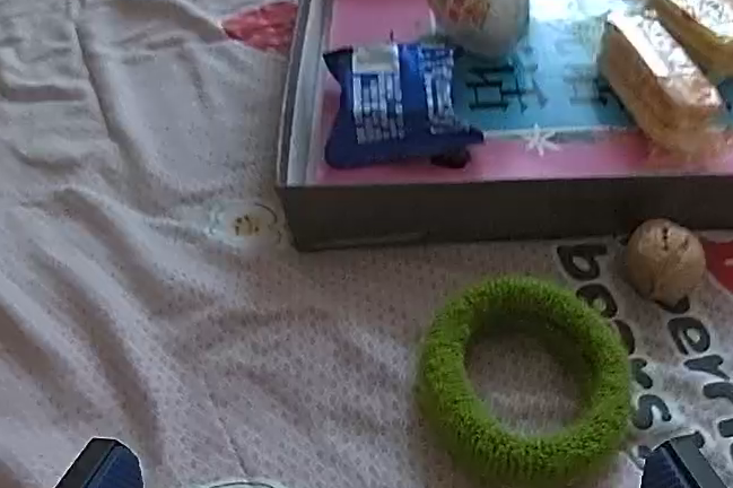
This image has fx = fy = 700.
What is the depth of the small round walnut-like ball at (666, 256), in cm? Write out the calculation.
Physical size ~ 3.3 cm
Edges: (647, 299), (681, 226)
Size in pixels = sqrt((681 - 647)**2 + (299 - 226)**2) = 81 px
Distance = focal length * physical size / size in pixels = 700 * 3.3 / 81 = 28.5 cm
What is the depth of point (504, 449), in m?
0.215
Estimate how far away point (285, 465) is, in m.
0.234
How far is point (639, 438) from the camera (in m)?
0.233
